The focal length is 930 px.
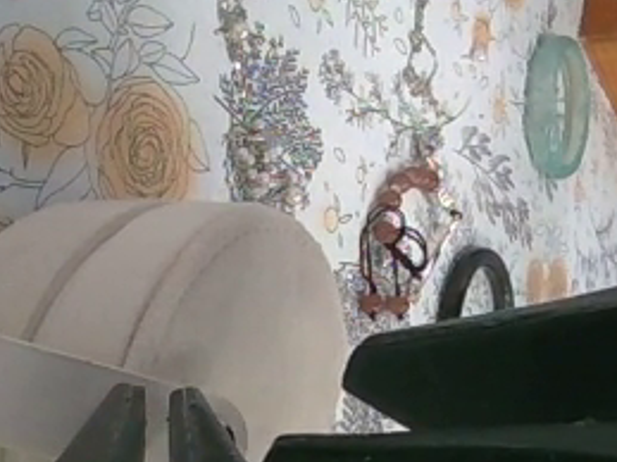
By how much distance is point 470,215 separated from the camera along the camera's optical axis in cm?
43.0

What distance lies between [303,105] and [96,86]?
0.097 m

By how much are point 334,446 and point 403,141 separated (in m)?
0.239

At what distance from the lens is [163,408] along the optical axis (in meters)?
0.148

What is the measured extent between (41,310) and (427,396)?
76 mm

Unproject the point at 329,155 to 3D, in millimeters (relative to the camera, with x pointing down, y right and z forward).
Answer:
(-25, 6, 321)

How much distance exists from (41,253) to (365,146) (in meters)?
0.186

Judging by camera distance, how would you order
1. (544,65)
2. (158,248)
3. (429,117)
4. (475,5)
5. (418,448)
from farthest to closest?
(544,65)
(475,5)
(429,117)
(158,248)
(418,448)

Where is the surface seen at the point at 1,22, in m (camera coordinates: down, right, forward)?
(-0.045, -0.066, 0.197)

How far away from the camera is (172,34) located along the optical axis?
0.248m

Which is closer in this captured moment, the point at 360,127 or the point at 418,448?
the point at 418,448

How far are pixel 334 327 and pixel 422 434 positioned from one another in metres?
0.074

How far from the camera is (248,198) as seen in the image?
27.9cm

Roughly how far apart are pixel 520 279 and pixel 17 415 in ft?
1.252

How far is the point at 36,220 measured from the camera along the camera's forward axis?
0.191m

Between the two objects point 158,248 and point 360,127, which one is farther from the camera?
point 360,127

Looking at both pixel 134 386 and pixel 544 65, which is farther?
pixel 544 65

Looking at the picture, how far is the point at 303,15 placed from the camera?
30.6 cm

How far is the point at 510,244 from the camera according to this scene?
478mm

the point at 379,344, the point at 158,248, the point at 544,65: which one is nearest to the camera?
the point at 158,248

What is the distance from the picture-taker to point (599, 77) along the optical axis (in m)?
0.607

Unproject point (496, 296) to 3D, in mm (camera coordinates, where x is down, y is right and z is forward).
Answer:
(32, 87, 454)

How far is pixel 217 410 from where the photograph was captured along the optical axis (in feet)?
0.533
